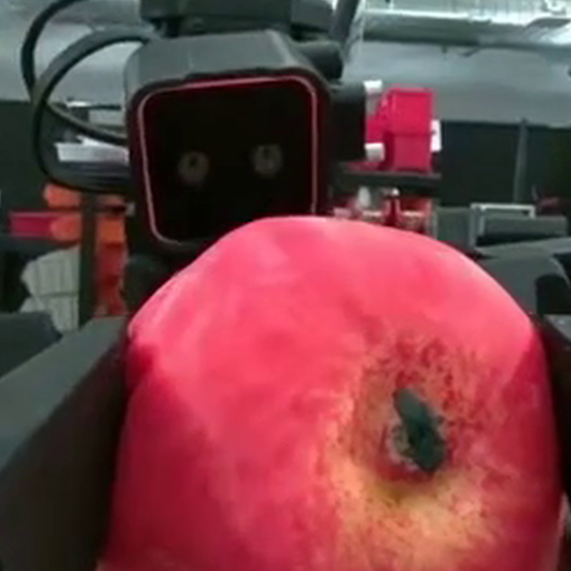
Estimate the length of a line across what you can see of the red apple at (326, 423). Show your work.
Actual span ≈ 5.3 cm
Edges: (125, 423), (553, 423)
Span in pixels = 553 − 125 = 428 px
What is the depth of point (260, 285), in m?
0.096
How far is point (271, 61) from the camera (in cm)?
18.2
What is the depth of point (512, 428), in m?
0.089
